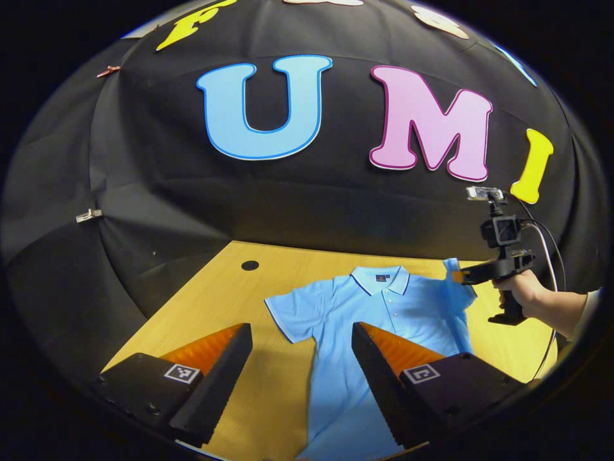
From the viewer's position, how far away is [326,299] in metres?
0.461

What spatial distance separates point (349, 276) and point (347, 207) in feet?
0.694

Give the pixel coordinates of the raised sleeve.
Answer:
(458, 292)

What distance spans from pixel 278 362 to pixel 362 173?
47.6cm

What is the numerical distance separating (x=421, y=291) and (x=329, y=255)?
0.307 m

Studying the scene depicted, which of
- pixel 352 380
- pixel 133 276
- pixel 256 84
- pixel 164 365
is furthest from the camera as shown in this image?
pixel 133 276

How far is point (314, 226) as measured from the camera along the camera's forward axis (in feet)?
1.941

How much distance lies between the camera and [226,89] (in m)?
0.365

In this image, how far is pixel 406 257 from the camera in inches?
23.92

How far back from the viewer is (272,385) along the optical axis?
0.792ft

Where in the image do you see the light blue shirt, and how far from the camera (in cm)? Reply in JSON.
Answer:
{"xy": [380, 319], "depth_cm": 37.7}

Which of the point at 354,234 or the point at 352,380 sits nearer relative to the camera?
the point at 352,380

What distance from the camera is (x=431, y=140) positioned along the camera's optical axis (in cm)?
36.9

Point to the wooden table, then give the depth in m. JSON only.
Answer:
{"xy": [201, 307], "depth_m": 0.408}

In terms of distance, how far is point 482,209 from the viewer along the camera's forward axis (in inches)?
17.15

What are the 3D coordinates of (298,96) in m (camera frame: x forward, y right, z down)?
(0.366, -0.020, -0.337)

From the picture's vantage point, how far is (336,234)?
596 mm

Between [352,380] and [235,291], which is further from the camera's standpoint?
[235,291]

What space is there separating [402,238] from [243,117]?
56.1 cm

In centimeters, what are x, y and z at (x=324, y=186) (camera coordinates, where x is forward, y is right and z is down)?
(49.2, 4.2, -12.1)
